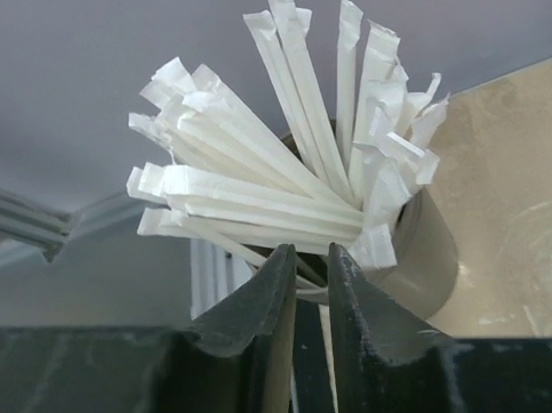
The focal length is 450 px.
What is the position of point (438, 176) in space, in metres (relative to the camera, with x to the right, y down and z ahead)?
(0.140, -0.026, 0.378)

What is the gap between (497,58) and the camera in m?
0.389

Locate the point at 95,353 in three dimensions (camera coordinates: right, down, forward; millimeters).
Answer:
(-13, 11, 34)

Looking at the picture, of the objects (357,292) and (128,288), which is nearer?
(357,292)

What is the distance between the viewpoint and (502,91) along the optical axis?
0.375 metres

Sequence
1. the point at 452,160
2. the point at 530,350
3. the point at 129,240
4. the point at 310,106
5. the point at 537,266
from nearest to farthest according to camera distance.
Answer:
the point at 530,350 < the point at 310,106 < the point at 537,266 < the point at 452,160 < the point at 129,240

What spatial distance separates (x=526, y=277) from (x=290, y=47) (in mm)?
241

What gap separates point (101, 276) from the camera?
537 millimetres

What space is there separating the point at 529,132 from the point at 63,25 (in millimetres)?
372

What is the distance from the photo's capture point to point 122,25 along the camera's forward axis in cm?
34.6

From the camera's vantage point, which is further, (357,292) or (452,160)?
(452,160)

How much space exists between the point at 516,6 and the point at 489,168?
0.135 m

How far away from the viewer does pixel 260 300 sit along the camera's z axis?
0.313 ft

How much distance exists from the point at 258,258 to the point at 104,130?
28.1 cm

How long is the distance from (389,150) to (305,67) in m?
0.095

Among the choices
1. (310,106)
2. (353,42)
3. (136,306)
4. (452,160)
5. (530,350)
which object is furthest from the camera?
(136,306)

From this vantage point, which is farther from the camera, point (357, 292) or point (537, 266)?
point (537, 266)

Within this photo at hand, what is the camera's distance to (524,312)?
311mm

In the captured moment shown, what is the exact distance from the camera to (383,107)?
0.169m

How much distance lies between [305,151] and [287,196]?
0.036m

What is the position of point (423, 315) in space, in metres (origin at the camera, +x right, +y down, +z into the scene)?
(0.111, 0.082, 0.331)

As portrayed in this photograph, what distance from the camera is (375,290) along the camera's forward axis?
10.0cm

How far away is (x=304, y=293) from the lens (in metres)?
0.234
